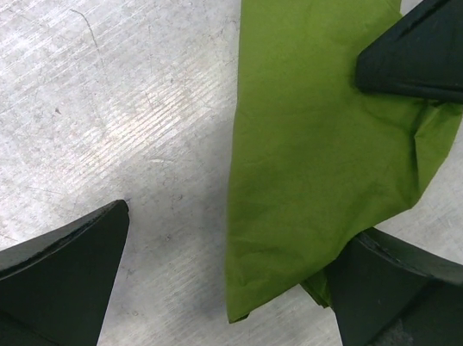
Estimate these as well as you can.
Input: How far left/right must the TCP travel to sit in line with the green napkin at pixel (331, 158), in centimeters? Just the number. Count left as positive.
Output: -4.0
